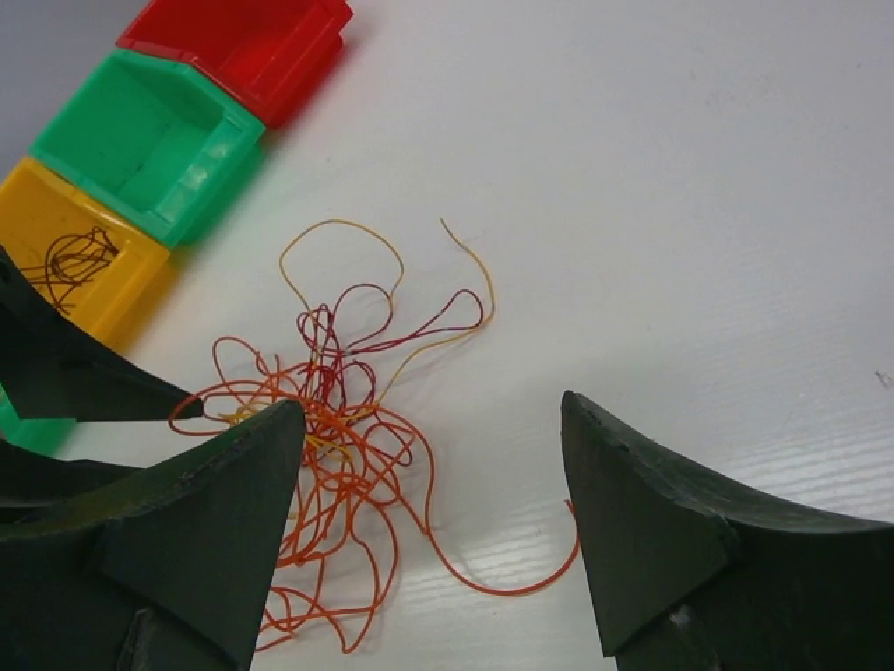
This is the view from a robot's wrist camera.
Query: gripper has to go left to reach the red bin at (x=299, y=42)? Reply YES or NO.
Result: YES
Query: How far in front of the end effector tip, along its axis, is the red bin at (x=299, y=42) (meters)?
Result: 0.376 m from the fingertips.
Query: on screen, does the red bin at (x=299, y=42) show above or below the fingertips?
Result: In the camera image, the red bin at (x=299, y=42) is above the fingertips.
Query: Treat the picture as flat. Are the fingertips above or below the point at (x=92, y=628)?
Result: In the picture, the fingertips are above the point at (x=92, y=628).
